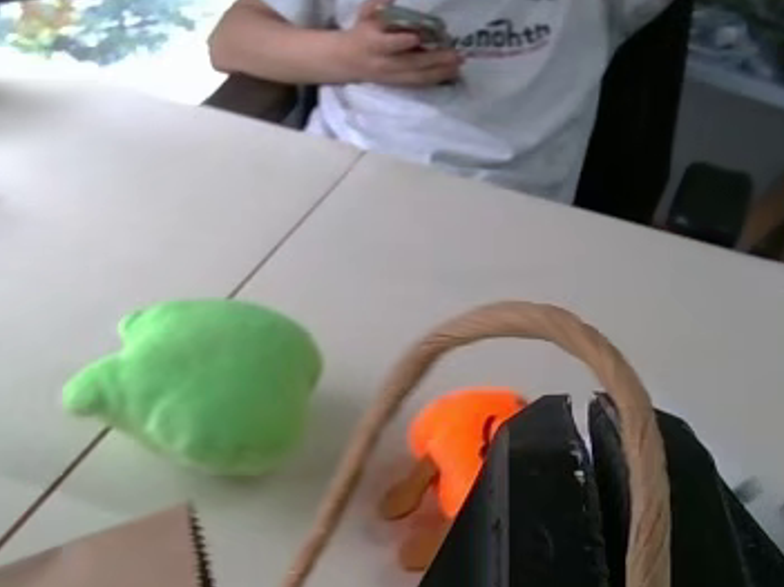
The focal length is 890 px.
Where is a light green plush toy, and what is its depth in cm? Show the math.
Location: (211, 380)
Edge pixels: (121, 338), (305, 421)
Size in the image = √((305 - 121)² + (421 - 338)²) = 202 px
Actual size ≈ 7.5 cm
Distance from the camera = focal length · actual size / size in the image = 890 · 7.5 / 202 = 33.0 cm
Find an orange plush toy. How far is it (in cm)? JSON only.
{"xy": [450, 436], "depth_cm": 34.2}
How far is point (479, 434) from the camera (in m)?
0.338
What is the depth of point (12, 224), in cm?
47.6
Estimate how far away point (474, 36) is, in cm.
100.7
